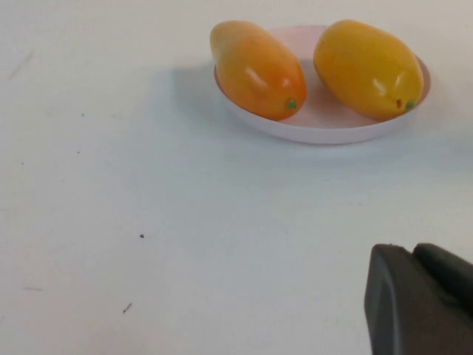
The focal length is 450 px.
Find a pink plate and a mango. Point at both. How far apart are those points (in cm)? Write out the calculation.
Pink plate: pixel (324, 121), depth ≈ 36.8 cm
Mango: pixel (368, 68), depth ≈ 33.8 cm
Difference in the image plane ≈ 4.4 cm
Depth difference = 36.8 - 33.8 = 3.0 cm
Total distance = √(difference in the image plane² + depth difference²) = √(4.4² + 3.0²) = 5.3 cm
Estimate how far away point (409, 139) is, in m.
0.35
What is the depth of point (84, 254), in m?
0.27
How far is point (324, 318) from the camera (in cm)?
23.8
